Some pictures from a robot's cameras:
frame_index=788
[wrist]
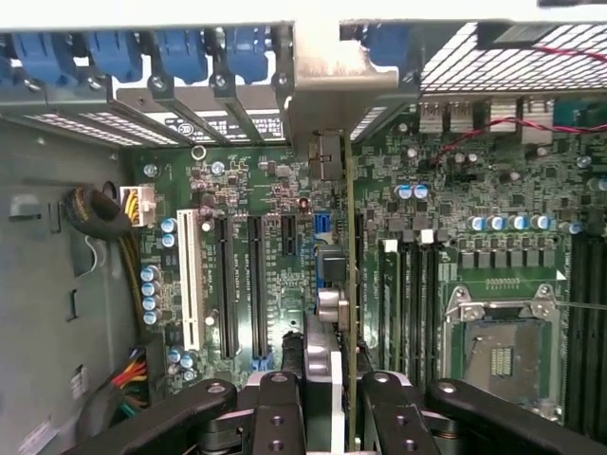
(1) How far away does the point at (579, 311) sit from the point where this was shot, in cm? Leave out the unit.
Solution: 23.8
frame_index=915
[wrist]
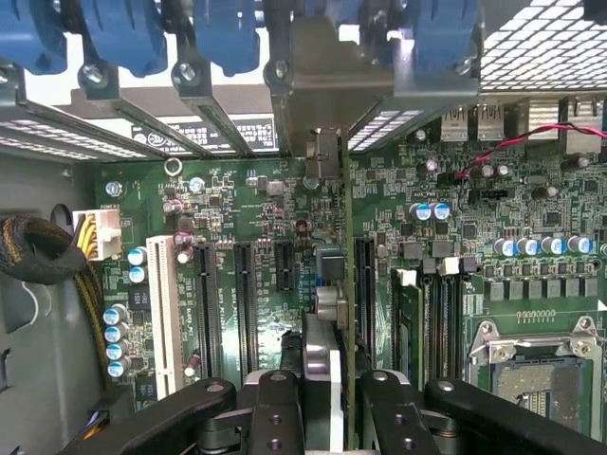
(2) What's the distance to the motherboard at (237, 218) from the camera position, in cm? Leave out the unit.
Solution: 19.2
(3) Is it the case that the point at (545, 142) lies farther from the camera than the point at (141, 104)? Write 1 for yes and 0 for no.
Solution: 1
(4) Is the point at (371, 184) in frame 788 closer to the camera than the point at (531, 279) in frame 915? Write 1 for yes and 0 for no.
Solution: 0
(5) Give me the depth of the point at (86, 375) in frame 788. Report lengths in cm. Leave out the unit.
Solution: 18.8
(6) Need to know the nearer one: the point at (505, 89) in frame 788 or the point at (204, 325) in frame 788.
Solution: point at (505, 89) in frame 788
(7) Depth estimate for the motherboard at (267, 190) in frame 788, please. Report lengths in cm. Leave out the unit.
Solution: 23.2
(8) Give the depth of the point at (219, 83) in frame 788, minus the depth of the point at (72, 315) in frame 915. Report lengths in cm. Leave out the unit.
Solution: -5.6
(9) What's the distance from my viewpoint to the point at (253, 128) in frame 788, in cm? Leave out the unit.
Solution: 18.1
